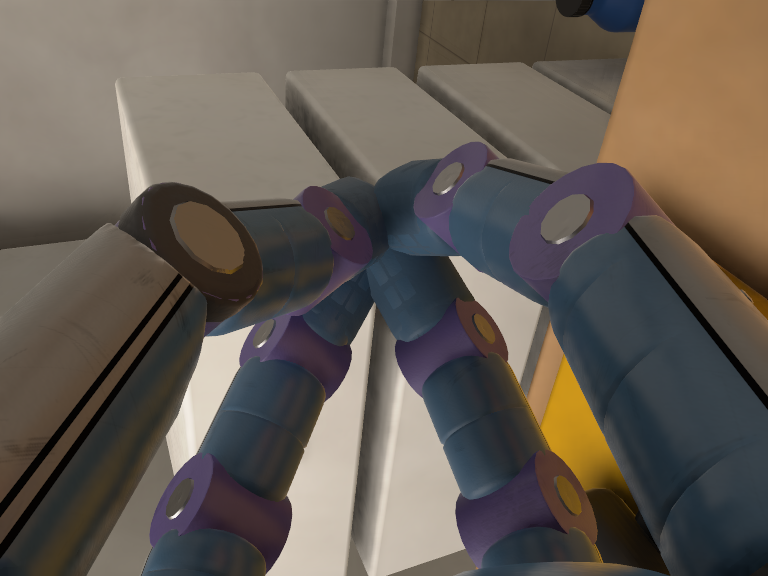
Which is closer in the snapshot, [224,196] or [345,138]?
[224,196]

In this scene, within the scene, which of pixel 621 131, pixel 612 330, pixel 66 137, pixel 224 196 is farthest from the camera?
pixel 66 137

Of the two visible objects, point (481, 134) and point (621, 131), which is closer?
point (621, 131)

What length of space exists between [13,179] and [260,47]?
84.9 centimetres

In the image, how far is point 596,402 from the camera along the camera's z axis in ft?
0.262

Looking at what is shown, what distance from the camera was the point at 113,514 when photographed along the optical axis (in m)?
0.069

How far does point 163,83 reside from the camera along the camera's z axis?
0.999m

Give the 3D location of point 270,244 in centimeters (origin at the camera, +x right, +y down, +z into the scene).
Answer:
(-1.9, -0.7, 11.2)

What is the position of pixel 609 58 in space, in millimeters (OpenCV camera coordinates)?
(482, -490, 1450)

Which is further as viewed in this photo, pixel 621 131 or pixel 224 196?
pixel 224 196

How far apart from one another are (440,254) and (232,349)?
59.3 centimetres

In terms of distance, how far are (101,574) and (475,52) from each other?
5.377 feet

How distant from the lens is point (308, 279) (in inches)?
4.82

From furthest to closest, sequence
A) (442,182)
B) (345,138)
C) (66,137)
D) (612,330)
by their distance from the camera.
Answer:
1. (66,137)
2. (345,138)
3. (442,182)
4. (612,330)

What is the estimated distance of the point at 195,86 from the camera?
100.1 cm

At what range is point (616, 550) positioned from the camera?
254 millimetres

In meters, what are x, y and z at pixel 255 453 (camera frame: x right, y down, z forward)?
(-0.027, 0.035, 0.143)

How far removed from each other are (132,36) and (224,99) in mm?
1194

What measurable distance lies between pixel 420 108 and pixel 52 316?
983 millimetres

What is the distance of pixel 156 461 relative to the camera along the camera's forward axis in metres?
1.793

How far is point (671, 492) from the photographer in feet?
0.211

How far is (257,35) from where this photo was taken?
209.2 centimetres

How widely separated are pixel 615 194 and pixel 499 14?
1861 mm
